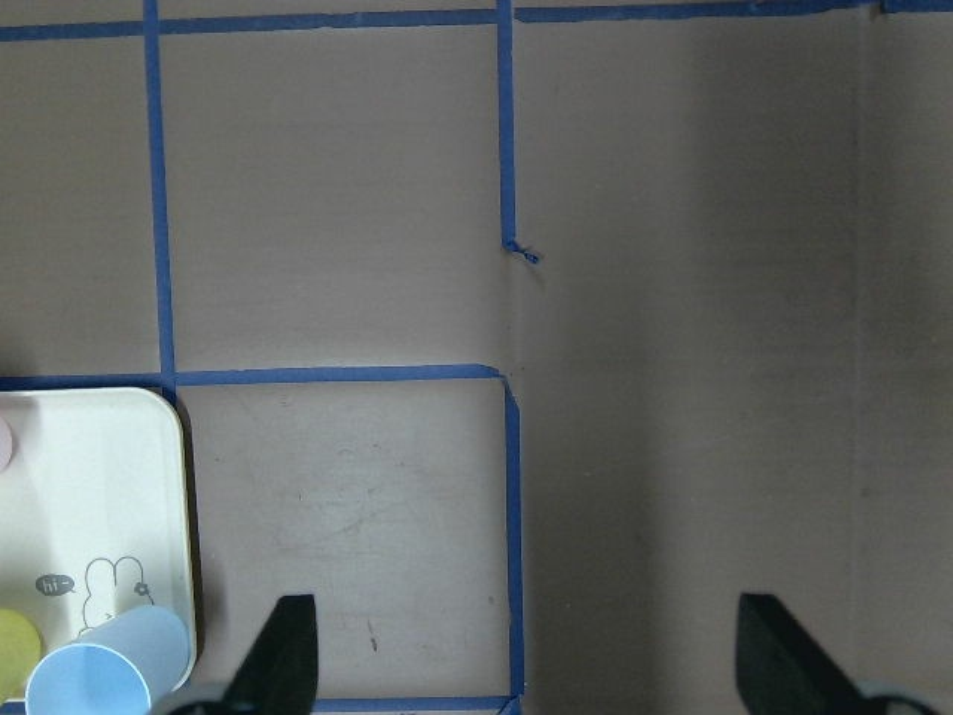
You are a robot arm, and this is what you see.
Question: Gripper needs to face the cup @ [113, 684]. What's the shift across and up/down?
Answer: Left: 267 mm; down: 200 mm

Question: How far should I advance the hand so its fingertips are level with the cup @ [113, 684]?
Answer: Approx. 291 mm

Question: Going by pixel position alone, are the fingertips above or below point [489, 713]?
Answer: Above

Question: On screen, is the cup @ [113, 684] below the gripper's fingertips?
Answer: Yes

